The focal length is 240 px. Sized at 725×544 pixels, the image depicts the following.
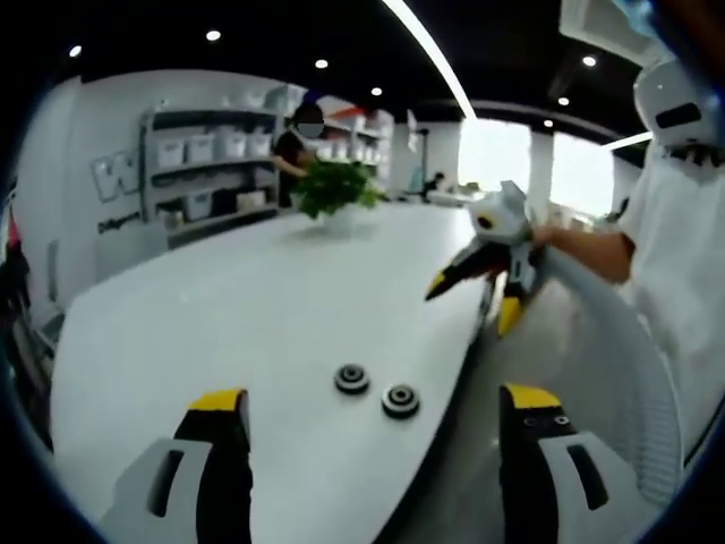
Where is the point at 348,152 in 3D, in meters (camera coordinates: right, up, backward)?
(-0.318, 1.904, -3.281)

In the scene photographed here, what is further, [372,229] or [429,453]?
[372,229]

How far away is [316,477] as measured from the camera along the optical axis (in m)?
0.168

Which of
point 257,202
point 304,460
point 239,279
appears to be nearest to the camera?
point 304,460

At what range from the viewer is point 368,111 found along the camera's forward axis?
11.637ft

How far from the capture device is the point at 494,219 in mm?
267

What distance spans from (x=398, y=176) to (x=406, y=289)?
4873 millimetres

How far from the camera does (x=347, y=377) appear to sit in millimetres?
271

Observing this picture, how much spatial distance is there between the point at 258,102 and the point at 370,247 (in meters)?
2.296

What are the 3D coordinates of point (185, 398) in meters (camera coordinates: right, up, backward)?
(-0.250, -0.163, -0.224)

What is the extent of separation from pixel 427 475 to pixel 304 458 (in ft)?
0.410

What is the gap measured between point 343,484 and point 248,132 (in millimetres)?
3071

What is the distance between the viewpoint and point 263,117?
1.975 metres

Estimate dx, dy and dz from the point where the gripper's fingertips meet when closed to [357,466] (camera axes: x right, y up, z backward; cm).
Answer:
(-1.5, -12.6, -6.8)

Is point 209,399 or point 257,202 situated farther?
point 257,202

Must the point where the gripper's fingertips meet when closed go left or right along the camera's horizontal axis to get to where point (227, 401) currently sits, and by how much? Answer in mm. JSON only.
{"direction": "left", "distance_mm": 65}

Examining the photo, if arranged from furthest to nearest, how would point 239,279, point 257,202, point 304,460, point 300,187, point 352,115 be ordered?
1. point 352,115
2. point 257,202
3. point 300,187
4. point 239,279
5. point 304,460

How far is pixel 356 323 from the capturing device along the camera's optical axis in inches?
16.24

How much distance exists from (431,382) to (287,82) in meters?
3.704

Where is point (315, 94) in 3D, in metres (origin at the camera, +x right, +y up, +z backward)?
(-0.814, 2.772, -2.790)

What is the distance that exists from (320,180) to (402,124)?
15.113 feet

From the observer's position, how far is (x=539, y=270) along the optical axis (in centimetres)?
26.5

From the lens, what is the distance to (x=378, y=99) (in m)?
3.825

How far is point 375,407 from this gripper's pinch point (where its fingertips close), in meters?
0.167

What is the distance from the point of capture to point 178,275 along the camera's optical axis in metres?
0.583

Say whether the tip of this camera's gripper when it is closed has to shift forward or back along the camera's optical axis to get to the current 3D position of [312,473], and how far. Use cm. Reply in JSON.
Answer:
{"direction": "forward", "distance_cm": 5.7}

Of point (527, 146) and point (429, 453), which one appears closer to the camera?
point (429, 453)
